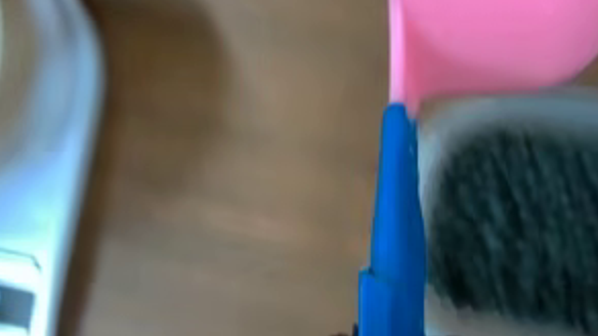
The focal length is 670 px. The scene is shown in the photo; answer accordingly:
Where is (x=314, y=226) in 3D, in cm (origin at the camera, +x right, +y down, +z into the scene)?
(0.9, 3.1, 35.8)

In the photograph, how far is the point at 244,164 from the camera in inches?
14.38

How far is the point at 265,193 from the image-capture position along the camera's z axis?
1.192 feet

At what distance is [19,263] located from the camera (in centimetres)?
36.5

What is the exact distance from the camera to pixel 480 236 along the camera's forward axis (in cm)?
30.0

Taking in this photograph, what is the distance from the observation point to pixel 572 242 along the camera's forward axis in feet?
0.979

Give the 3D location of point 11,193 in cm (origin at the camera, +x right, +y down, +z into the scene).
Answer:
(-14.4, 1.2, 36.4)

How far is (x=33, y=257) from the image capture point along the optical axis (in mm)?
364

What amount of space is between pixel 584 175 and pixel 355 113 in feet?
0.403

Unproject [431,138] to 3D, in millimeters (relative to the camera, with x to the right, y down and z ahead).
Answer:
(58, -13, 284)

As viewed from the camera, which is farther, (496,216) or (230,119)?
(230,119)

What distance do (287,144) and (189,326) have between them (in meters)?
0.110

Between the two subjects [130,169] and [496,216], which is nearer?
[496,216]

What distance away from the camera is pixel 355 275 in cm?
35.4

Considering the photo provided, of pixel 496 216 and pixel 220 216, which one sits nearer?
pixel 496 216

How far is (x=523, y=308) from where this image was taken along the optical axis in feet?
0.997

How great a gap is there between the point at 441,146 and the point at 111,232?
19.2 cm

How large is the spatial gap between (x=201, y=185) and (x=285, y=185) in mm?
46

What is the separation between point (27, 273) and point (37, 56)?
0.113 meters

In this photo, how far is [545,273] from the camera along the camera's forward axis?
11.87 inches

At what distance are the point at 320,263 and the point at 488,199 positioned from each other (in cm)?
10.2
